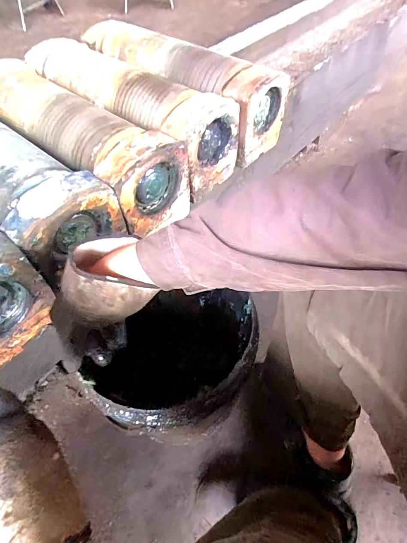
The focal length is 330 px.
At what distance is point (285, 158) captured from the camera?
1207mm

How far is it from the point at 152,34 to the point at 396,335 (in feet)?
2.908

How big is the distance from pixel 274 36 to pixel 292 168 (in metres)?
0.583

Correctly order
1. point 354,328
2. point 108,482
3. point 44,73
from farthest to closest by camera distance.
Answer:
point 44,73 → point 108,482 → point 354,328

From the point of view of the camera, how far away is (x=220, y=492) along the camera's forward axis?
611 millimetres

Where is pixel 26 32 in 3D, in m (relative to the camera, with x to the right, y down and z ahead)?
(-1.189, -1.601, 2.187)

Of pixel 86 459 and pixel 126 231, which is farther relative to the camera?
pixel 86 459

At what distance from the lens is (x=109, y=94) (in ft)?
2.237

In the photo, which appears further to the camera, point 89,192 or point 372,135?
point 372,135

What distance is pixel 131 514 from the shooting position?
25.68 inches

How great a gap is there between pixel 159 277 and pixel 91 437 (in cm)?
53.5

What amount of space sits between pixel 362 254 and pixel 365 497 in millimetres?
597

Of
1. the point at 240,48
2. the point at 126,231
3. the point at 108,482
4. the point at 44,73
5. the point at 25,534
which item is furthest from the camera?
the point at 240,48

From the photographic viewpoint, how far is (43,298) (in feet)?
1.623

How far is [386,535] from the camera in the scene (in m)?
0.612

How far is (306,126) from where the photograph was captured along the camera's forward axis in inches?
48.69

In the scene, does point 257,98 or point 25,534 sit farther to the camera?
point 257,98

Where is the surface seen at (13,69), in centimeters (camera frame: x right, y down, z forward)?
(-42.5, -45.0, 72.8)

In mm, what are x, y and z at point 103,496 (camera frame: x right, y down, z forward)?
(-204, 459, 663)

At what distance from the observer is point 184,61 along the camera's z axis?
73.5 centimetres

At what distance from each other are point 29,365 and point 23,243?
0.410 metres

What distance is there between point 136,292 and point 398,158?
0.293 metres

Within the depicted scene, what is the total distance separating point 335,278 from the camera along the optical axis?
299mm
